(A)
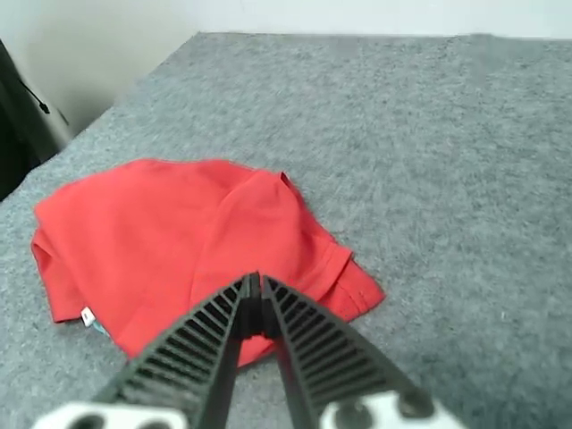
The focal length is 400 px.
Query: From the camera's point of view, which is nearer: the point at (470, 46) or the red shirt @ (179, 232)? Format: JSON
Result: {"value": "red shirt @ (179, 232)"}
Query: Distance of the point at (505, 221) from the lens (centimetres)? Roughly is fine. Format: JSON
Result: {"value_cm": 27}
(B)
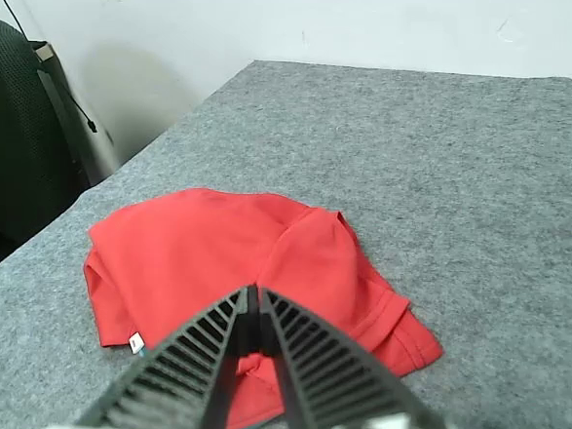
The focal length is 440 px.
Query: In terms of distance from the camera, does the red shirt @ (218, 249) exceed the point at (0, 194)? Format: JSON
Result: {"value": false}
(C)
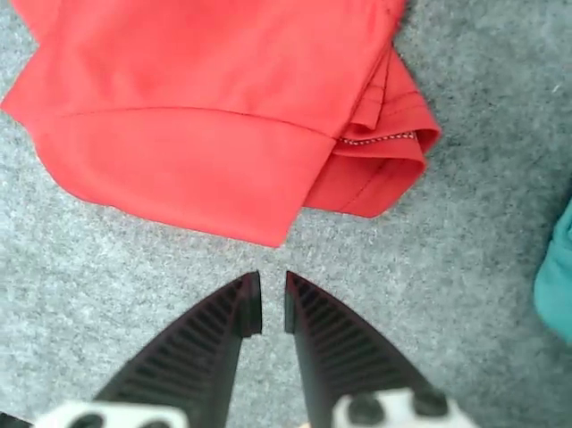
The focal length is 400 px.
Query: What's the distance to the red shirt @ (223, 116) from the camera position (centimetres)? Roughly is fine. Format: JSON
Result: {"value_cm": 17}
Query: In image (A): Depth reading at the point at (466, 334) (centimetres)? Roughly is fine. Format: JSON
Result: {"value_cm": 23}
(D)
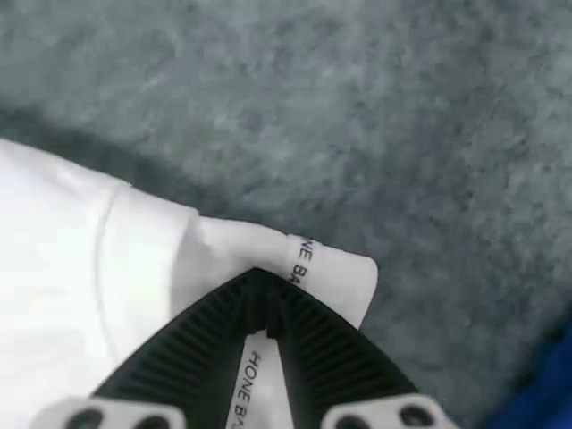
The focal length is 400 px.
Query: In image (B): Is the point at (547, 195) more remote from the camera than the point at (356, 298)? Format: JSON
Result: {"value": true}
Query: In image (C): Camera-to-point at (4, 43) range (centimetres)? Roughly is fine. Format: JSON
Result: {"value_cm": 19}
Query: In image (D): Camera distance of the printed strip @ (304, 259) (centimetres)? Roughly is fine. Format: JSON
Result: {"value_cm": 12}
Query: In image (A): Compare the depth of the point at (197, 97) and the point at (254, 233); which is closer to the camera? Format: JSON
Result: {"value": "point at (254, 233)"}
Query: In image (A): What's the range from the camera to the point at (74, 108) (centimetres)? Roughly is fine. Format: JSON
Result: {"value_cm": 88}
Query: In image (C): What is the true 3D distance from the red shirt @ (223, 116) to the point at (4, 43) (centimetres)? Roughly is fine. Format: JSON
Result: {"value_cm": 12}
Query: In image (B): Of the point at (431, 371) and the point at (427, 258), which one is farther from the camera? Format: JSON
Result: {"value": "point at (427, 258)"}
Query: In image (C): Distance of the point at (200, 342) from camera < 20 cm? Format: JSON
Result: {"value": true}
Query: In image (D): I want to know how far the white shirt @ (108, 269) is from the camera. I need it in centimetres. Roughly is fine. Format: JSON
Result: {"value_cm": 10}
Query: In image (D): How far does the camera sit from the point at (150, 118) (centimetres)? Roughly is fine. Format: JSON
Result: {"value_cm": 11}
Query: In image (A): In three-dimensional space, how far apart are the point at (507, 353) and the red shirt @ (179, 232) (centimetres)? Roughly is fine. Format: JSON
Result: {"value_cm": 20}
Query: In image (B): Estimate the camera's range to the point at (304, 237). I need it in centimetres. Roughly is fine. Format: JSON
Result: {"value_cm": 28}
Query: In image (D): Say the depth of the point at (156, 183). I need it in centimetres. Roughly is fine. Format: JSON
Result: {"value_cm": 11}
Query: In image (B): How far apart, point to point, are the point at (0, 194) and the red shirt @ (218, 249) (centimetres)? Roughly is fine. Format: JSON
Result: {"value_cm": 54}
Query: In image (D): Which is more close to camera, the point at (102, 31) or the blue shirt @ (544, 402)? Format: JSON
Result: {"value": "point at (102, 31)"}
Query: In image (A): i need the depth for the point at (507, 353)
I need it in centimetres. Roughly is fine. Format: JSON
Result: {"value_cm": 21}
